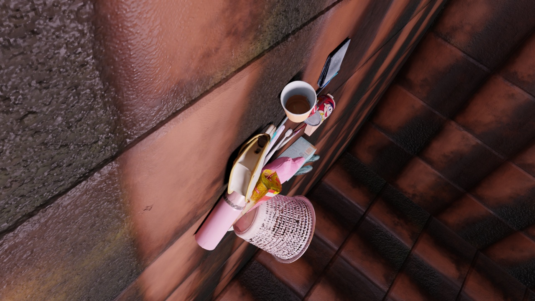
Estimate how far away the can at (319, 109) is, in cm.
114.9
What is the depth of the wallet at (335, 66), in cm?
103.2
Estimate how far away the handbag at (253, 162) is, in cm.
93.1
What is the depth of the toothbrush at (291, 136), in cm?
120.1
